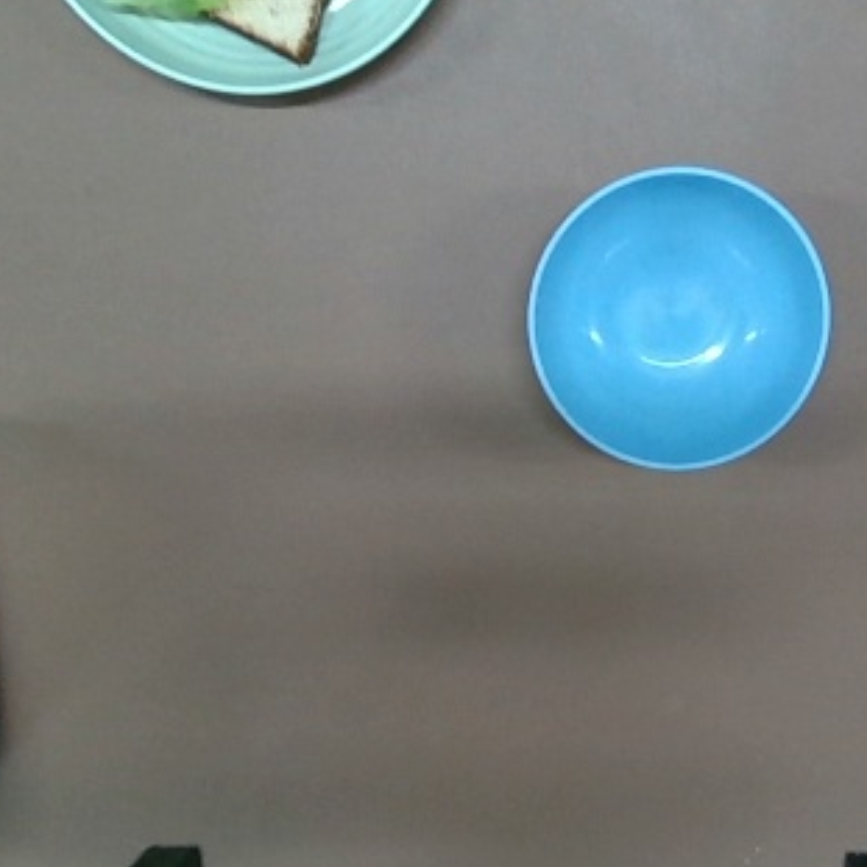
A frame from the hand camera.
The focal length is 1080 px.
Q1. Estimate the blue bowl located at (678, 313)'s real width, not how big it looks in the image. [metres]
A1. The real width of the blue bowl located at (678, 313) is roughly 0.133 metres.

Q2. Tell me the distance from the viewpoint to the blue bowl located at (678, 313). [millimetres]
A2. Seen from the camera, the blue bowl located at (678, 313) lies at a depth of 513 millimetres.

